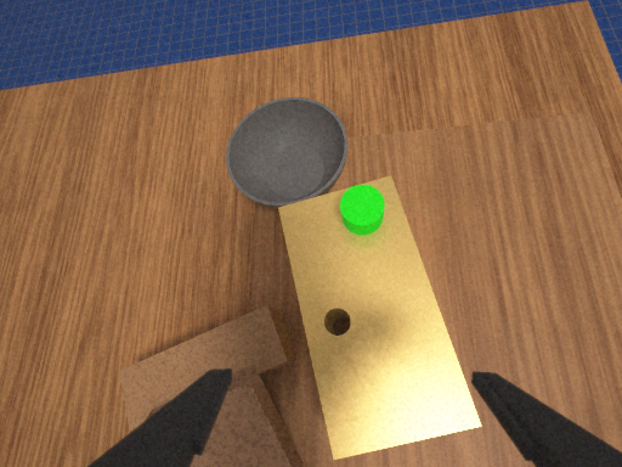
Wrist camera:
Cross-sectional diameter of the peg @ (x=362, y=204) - 0.030 metres
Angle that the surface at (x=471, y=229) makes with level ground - 0 degrees
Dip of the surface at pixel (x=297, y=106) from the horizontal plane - 77 degrees
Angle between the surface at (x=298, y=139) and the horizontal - 41 degrees
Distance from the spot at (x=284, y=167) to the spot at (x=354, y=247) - 0.141 metres
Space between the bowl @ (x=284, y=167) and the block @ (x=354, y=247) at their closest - 0.008 metres
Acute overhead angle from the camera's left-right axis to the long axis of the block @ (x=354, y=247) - 77 degrees
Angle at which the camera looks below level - 69 degrees
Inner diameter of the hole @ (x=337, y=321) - 0.018 metres
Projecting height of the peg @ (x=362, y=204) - 0.021 metres
